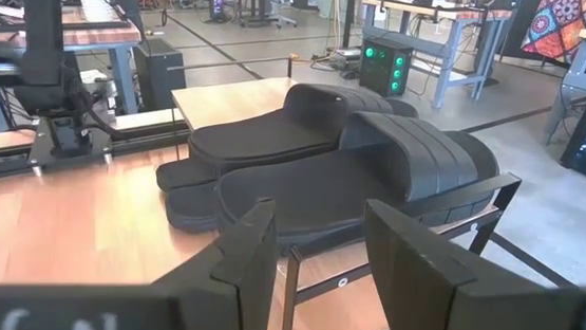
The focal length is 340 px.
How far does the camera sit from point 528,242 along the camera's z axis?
1845mm

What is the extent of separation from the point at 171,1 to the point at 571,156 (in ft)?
18.268

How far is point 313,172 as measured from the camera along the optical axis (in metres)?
0.274

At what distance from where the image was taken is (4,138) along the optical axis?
0.648m

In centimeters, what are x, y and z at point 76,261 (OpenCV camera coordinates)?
(-26.4, 11.8, 41.3)

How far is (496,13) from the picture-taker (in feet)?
10.653

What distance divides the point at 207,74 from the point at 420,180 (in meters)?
3.506

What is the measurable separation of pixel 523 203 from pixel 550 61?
381.8 cm

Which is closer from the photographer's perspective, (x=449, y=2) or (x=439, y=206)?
(x=439, y=206)

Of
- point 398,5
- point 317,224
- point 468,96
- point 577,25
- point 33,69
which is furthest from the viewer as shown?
point 577,25

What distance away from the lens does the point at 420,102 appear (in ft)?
11.891

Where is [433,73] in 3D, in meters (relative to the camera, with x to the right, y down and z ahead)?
(1.496, -0.975, 3.638)

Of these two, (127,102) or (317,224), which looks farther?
(127,102)

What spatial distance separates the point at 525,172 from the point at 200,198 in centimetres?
271.6

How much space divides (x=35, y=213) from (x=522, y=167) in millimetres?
2955

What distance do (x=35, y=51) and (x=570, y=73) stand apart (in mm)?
3608

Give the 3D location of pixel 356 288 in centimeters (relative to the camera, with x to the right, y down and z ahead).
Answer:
(7.4, 14.4, 40.1)

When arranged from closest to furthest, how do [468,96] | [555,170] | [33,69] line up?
[33,69] → [555,170] → [468,96]

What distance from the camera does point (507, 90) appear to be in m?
4.136

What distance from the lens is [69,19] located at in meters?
1.711

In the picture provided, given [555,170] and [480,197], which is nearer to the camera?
[480,197]

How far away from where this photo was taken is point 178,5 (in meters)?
5.471

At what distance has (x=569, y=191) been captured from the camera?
7.541 ft
